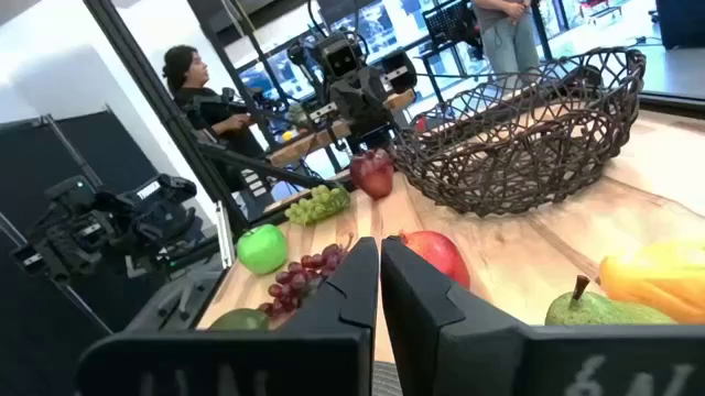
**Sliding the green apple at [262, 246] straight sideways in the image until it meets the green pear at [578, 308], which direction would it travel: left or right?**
right

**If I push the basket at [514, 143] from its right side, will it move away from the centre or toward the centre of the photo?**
toward the centre

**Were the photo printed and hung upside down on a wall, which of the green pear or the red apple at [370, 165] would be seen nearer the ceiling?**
the green pear

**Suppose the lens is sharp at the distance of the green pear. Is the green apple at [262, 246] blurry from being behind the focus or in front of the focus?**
behind the focus

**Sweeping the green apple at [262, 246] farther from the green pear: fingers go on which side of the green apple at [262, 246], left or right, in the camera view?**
right

